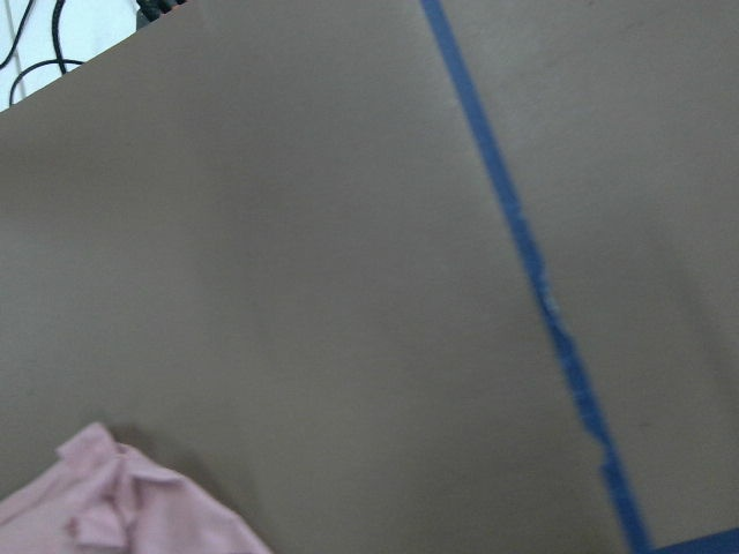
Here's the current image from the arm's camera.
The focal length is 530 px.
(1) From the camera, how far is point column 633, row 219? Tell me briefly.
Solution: 26.5cm.
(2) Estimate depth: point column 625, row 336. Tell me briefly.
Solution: The camera is 25.8cm from point column 625, row 336.
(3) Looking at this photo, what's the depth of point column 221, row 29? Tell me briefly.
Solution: Roughly 35.4cm from the viewpoint.
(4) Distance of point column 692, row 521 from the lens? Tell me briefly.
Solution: 23.9cm.
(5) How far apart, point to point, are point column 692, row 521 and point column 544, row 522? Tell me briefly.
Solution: I get 6.4cm.
